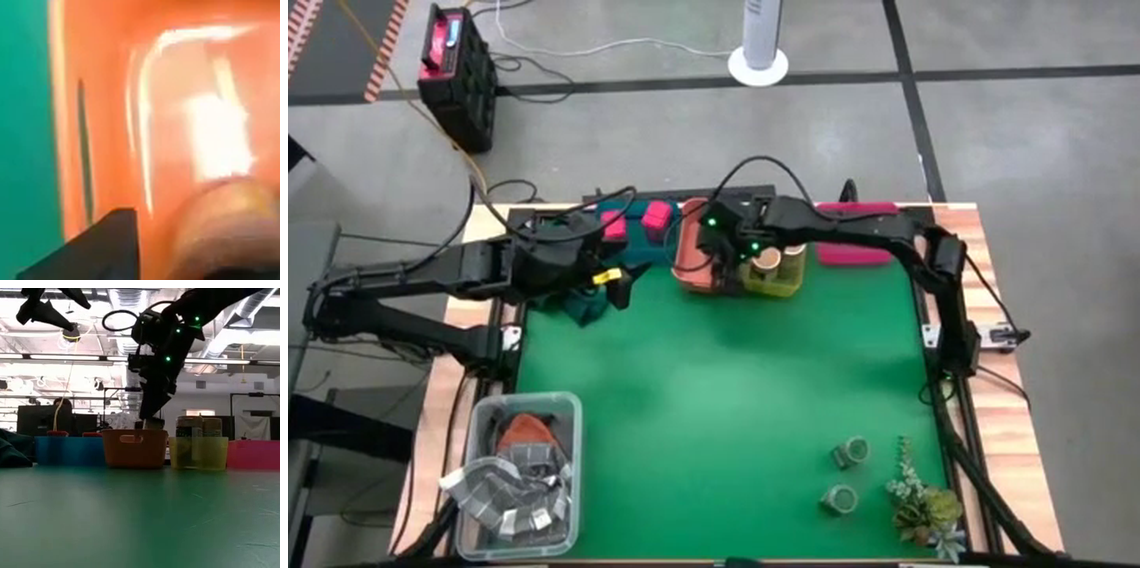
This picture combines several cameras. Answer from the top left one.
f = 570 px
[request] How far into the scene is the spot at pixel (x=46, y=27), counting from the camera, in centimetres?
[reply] It's roughly 22.5 cm from the lens.
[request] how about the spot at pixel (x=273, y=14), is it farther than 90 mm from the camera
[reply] yes
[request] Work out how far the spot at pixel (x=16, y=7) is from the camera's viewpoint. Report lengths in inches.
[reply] The depth is 8.9 in.
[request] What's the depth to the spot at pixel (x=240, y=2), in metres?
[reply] 0.212 m.
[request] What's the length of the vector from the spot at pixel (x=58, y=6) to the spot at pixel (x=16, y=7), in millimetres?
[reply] Straight line: 91 mm.
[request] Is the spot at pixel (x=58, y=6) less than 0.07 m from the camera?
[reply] no
